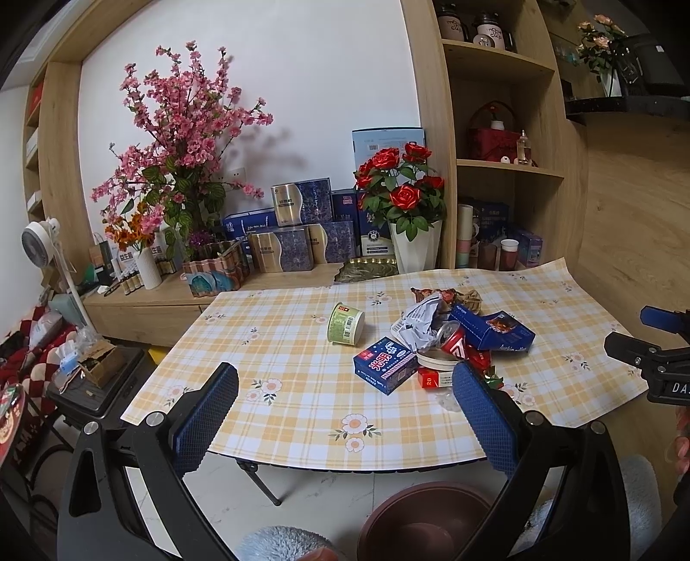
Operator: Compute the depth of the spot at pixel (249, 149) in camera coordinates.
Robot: ~100.5 cm
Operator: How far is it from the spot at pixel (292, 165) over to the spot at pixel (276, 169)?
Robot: ~7.4 cm
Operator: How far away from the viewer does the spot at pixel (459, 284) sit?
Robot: ~72.3 cm
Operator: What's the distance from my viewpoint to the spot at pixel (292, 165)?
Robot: ~102.6 cm
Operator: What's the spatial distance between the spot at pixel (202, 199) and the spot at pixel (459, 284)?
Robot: ~110.2 cm
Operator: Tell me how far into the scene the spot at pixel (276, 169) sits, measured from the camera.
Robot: ~103.8 cm
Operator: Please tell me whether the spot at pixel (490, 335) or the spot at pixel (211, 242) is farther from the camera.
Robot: the spot at pixel (211, 242)
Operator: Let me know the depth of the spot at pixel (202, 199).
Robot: ~104.4 cm
